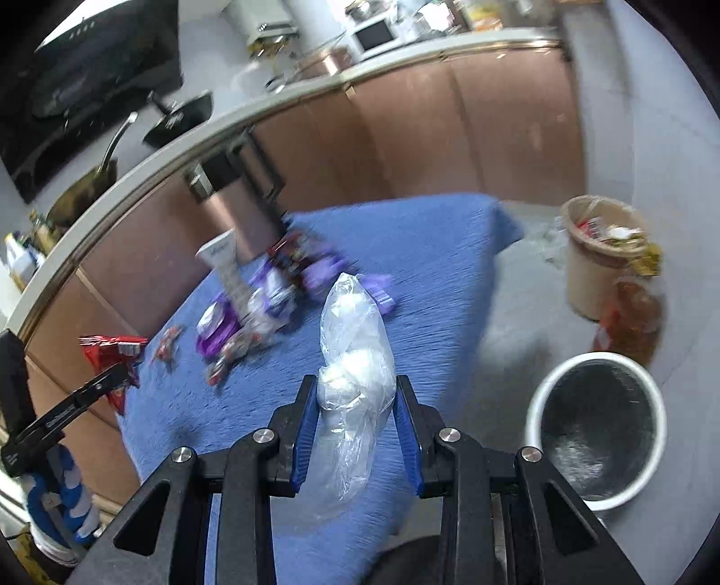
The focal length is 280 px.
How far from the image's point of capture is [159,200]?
0.521 metres

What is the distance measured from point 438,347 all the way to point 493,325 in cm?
62.5

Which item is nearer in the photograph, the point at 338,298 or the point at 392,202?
the point at 338,298

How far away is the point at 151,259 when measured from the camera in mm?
538

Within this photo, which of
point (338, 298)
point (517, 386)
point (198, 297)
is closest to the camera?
point (338, 298)

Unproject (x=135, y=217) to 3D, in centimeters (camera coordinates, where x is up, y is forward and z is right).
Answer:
(23.0, 47.9, -53.0)

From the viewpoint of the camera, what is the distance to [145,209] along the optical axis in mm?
495

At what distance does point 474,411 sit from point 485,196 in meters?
0.491

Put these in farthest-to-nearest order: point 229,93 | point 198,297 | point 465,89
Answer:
point 229,93
point 465,89
point 198,297

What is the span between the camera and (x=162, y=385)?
14.50 inches

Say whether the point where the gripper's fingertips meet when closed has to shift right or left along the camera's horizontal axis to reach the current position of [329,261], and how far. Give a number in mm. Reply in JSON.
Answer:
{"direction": "left", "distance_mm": 28}

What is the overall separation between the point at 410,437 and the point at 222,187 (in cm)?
54.4

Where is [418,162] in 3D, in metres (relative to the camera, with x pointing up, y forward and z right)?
(0.656, 1.062, 0.276)

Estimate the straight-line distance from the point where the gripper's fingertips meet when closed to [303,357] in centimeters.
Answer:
16.6

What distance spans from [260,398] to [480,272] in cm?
27.0

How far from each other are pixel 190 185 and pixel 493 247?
21.69 inches

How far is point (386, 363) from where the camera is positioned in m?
0.117

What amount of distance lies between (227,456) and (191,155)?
777 millimetres

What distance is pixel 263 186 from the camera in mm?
510

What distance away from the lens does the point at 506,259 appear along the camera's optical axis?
89.7 centimetres

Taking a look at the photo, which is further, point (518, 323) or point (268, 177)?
point (518, 323)

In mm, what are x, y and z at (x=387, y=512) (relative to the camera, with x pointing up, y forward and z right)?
(-140, 157, 23)

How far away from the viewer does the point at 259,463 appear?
0.063 m

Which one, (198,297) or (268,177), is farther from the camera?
(198,297)

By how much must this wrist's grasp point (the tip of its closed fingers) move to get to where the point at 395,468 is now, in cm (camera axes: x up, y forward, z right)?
(-7.2, 4.2, 2.7)

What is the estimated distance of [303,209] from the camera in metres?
0.895

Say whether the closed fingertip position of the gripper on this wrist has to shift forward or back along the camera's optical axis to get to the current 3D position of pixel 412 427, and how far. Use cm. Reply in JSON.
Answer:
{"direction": "back", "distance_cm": 4.8}
